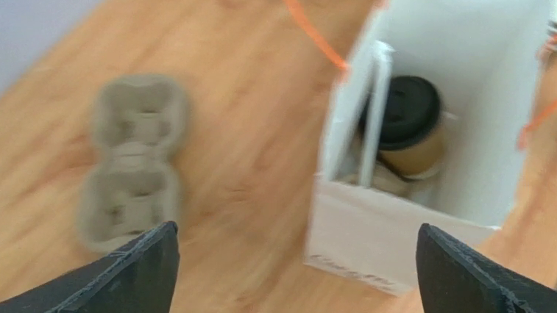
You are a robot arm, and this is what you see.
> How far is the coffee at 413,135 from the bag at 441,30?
Around 10.0 cm.
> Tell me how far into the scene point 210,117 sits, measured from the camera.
Around 62.0 cm.
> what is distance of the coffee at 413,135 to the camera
Around 46.2 cm.
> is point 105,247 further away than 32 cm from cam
Yep.
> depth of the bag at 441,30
Around 42.9 cm.
